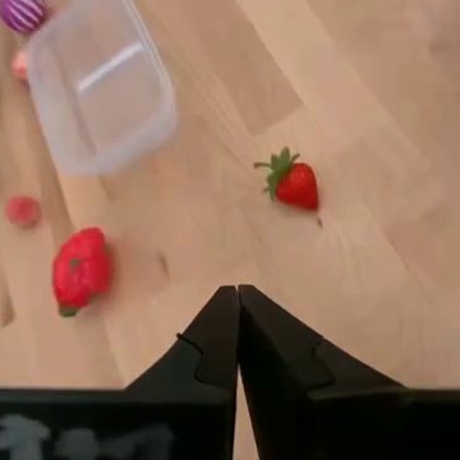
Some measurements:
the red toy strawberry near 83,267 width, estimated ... 4.8 cm
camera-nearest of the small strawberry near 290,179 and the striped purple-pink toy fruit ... the small strawberry
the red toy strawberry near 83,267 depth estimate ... 33.4 cm
